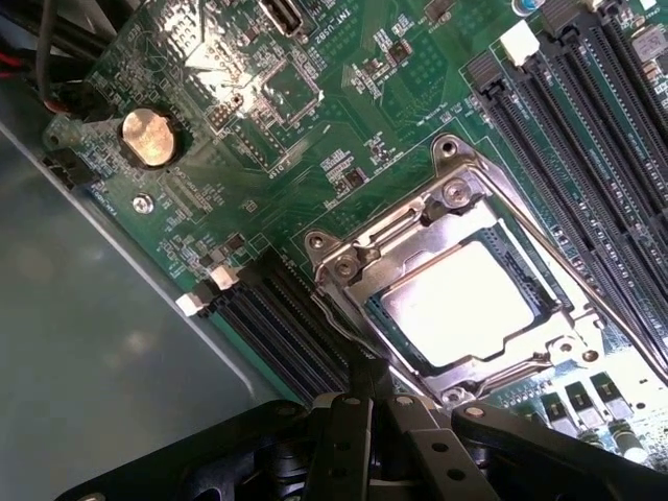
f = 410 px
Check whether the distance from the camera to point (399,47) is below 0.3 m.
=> yep
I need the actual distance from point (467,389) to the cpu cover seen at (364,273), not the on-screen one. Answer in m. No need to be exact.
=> 0.06 m
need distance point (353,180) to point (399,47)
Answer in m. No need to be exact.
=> 0.04 m
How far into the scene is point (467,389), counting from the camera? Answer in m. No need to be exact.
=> 0.16 m
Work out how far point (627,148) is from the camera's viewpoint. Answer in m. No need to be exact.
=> 0.12 m
